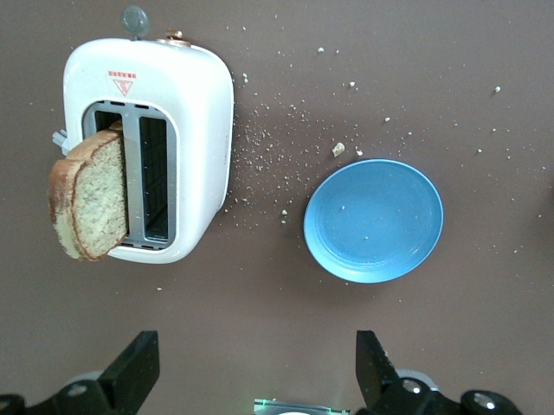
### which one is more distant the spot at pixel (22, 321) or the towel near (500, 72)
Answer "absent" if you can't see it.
absent

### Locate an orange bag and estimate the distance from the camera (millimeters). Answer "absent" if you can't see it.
absent

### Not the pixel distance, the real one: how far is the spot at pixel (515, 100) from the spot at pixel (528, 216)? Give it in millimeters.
175 mm

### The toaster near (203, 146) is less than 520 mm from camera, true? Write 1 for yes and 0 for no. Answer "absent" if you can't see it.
1

